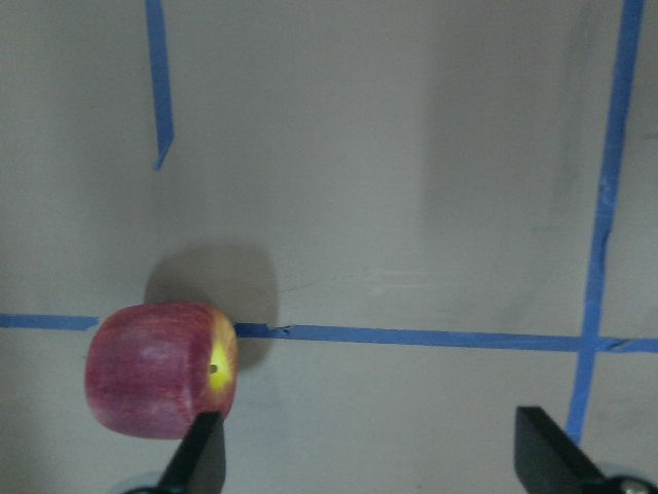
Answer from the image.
Compute the distance along the gripper's forward axis from the finger tips to the apple. I need it in cm. -> 7.8
How big is the sideways gap from the hand to the apple, and which way? I need it in cm. -> 9.7 left
